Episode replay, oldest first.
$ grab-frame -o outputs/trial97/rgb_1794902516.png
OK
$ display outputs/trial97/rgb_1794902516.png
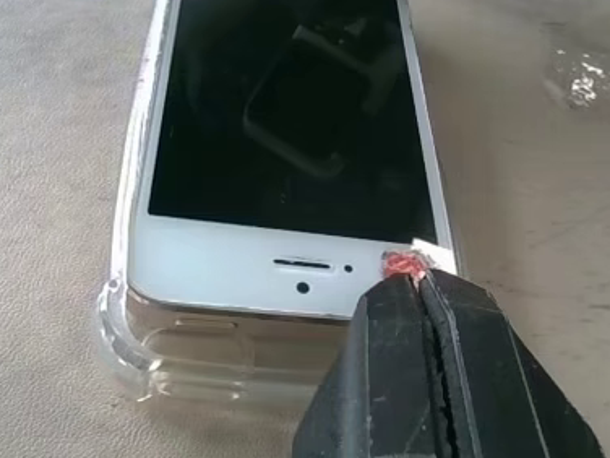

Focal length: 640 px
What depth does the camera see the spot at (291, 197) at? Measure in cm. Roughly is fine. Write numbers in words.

Twelve centimetres

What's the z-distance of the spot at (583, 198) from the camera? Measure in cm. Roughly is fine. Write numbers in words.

Fifteen centimetres

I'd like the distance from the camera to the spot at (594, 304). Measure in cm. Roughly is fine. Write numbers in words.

Thirteen centimetres

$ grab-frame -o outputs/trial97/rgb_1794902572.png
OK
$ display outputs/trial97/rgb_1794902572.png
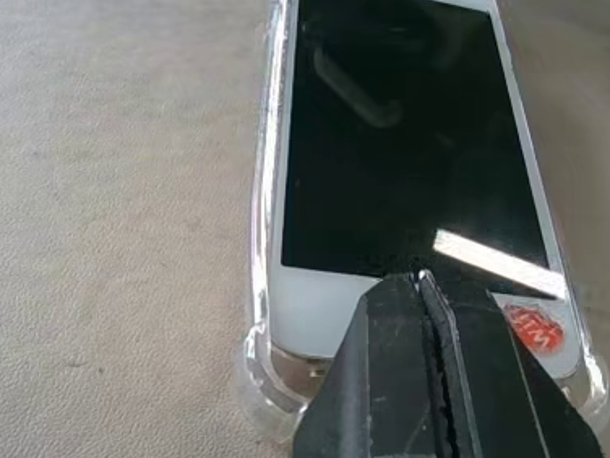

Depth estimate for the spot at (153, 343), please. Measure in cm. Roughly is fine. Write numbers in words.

Eleven centimetres

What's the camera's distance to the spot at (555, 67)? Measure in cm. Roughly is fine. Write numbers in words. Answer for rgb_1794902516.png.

Nineteen centimetres

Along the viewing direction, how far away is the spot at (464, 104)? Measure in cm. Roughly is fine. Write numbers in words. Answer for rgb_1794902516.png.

Seventeen centimetres

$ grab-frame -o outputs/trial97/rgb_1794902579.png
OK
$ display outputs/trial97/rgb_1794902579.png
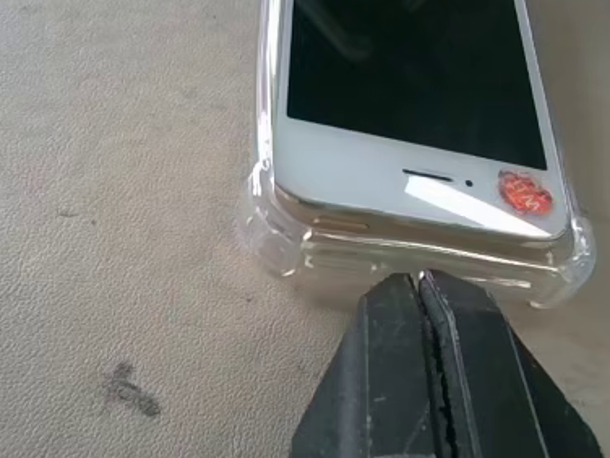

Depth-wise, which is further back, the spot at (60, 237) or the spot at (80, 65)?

The spot at (80, 65)

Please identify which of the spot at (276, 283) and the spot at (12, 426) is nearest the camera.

The spot at (12, 426)

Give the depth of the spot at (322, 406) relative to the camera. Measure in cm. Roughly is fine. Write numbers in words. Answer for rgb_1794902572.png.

Seven centimetres

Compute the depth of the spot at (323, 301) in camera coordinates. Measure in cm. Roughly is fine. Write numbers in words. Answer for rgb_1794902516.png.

Ten centimetres

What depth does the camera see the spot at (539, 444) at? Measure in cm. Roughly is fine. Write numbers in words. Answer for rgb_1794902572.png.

Six centimetres

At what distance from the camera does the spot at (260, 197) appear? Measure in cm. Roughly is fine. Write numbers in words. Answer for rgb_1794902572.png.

Thirteen centimetres

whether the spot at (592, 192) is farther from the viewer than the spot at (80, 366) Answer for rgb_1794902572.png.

Yes

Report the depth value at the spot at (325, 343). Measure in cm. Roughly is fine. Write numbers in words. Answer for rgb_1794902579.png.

Ten centimetres

